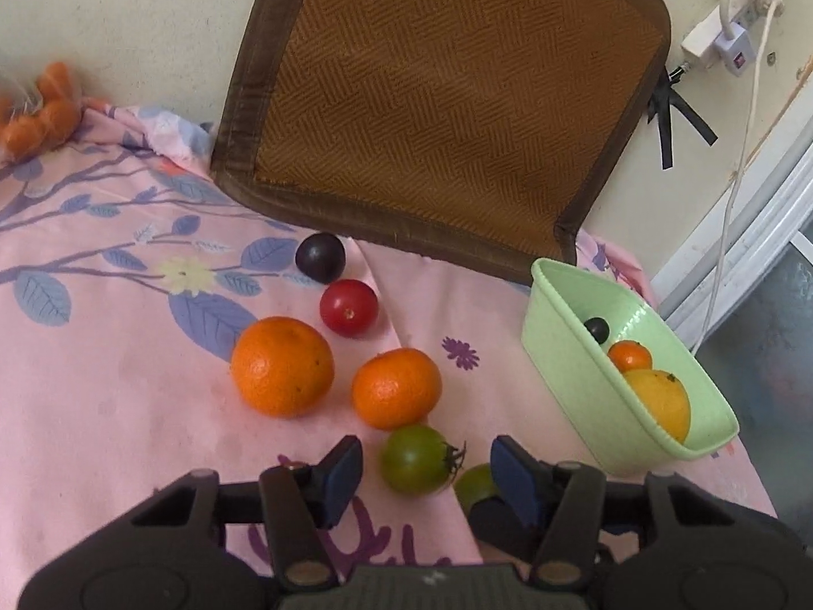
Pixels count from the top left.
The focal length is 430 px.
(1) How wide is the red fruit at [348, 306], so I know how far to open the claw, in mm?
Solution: about 29 millimeters
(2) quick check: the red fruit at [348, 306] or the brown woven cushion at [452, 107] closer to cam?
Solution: the red fruit
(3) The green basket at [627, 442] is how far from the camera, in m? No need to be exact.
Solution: about 0.22 meters
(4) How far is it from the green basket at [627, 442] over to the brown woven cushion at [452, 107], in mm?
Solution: about 295 millimeters
